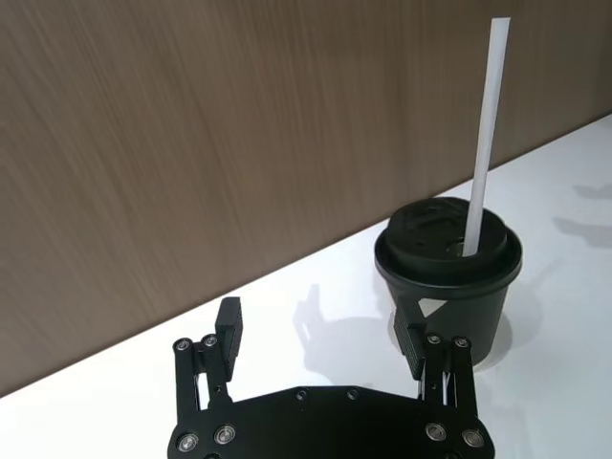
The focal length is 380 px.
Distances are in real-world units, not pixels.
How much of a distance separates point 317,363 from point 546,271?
232mm

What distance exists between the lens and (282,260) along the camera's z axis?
428 mm

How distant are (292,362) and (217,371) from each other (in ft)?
0.546

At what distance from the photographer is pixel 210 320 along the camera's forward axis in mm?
365

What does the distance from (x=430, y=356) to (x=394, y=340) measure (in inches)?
6.63

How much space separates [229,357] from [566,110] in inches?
26.51

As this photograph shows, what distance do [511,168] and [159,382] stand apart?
0.522 metres

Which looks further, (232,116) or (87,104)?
(232,116)

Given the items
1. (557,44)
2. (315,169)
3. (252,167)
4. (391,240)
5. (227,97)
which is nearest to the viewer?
(391,240)

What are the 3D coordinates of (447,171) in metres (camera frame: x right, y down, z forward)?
(0.193, -0.081, 0.510)

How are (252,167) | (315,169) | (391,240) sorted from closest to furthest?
(391,240) < (252,167) < (315,169)

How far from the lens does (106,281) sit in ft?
1.101

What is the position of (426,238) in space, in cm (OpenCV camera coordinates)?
(7.5, 0.4, 23.2)

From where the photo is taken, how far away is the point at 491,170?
0.544 meters

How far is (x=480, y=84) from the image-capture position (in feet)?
1.560

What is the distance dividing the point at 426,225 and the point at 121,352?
294mm

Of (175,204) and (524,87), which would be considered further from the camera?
(524,87)

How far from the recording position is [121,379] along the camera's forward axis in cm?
32.2

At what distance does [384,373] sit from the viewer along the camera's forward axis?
0.286 meters

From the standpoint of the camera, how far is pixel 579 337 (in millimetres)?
284

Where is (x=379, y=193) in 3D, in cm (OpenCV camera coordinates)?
(9.1, -4.6, 46.2)

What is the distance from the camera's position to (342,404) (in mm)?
124

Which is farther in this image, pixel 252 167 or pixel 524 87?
pixel 524 87
